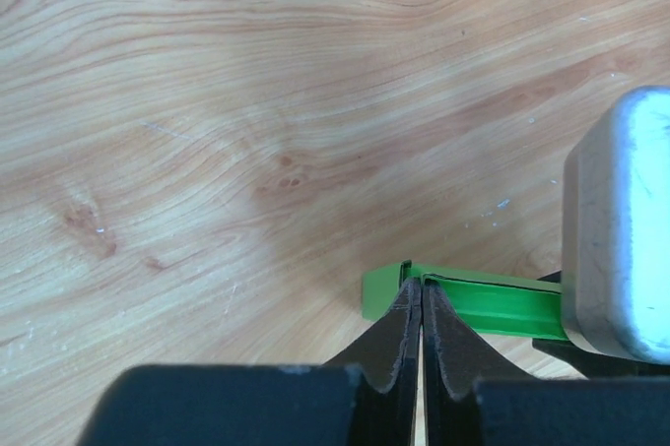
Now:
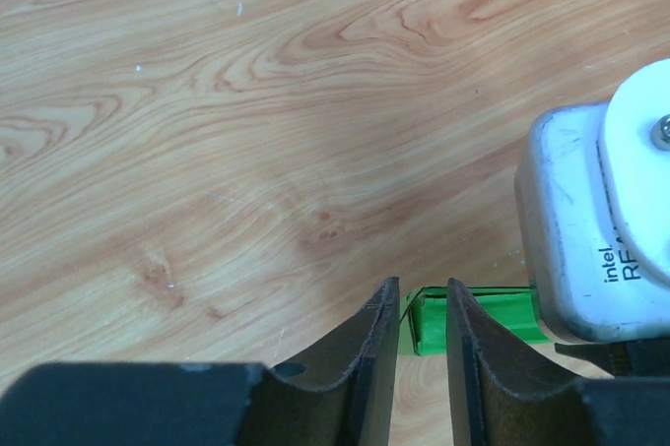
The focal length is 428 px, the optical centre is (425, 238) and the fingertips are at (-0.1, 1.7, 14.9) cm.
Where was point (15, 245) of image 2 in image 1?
out of view
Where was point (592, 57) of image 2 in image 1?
[586, 8]
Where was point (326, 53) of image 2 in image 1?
out of view
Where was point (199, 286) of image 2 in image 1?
[135, 233]
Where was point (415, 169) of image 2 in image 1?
[391, 116]
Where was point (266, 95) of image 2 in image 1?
[218, 9]
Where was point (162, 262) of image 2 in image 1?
[87, 202]
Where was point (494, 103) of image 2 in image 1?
[480, 49]
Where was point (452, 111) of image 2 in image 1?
[435, 53]
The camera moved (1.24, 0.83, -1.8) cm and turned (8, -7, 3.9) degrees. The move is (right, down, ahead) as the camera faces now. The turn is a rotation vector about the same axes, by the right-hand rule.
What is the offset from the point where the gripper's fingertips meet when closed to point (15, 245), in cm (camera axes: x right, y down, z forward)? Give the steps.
Match in image 1: out of view, so can't triangulate
Depth ~ 21.0 cm
Right of the camera ~ -20.4 cm
Down from the camera ~ 0.4 cm
Offset = (right, down, depth) - fingertips = (-20.4, 0.4, 21.0) - (-0.1, 1.7, 14.9) = (-20.3, -1.3, 6.1) cm
Is that point where the fingertips would close? no
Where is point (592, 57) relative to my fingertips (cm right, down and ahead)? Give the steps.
Match in image 1: (586, 8)
Lens distortion: small
With the camera's turn undone = (586, 8) rotated by (-8, 7, -3.9) degrees = (622, 59)
Disparity in x = 622 - 592 = 30 px
Pixels from centre = 622 - 425 = 197 px
Depth = (focal length * move right - pixels from centre * move ahead) / disparity = (428 * 1.24 - 197 * (-1.8)) / 30 = (530.72 - (-354.6)) / 30 = 885.32 / 30 = 29.5 cm
Right of the camera ~ 11.7 cm
Down from the camera ~ -12.6 cm
Offset = (right, down, depth) - fingertips = (11.7, -12.6, 29.5) - (-0.1, 1.7, 14.9) = (11.8, -14.3, 14.6) cm
Is that point where the fingertips would close? no
